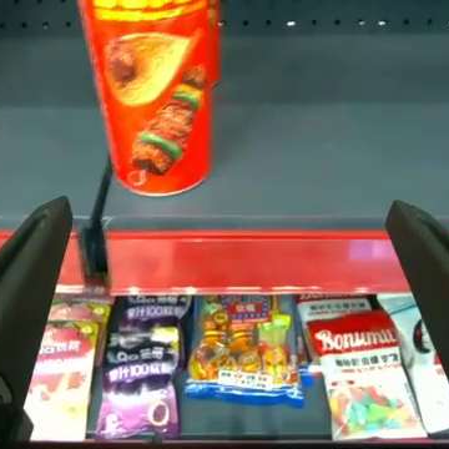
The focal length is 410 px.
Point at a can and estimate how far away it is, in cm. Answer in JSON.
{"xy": [147, 36], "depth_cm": 19.4}
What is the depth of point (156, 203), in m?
0.256
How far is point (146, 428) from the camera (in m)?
0.539
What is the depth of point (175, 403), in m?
0.558
